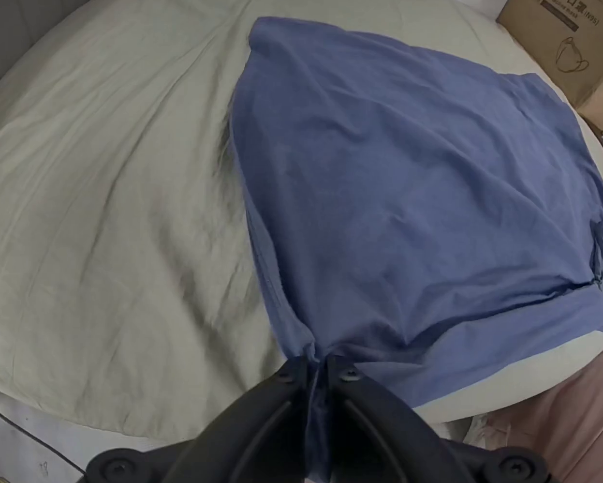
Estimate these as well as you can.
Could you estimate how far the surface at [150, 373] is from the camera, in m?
That's 0.169 metres.

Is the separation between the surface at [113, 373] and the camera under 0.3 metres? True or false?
true

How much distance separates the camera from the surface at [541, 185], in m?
About 0.262 metres from the camera.

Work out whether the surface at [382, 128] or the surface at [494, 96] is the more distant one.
It would be the surface at [494, 96].

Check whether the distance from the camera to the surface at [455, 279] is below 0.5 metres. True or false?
true

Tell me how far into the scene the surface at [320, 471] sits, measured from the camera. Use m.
It's 0.083 metres away.

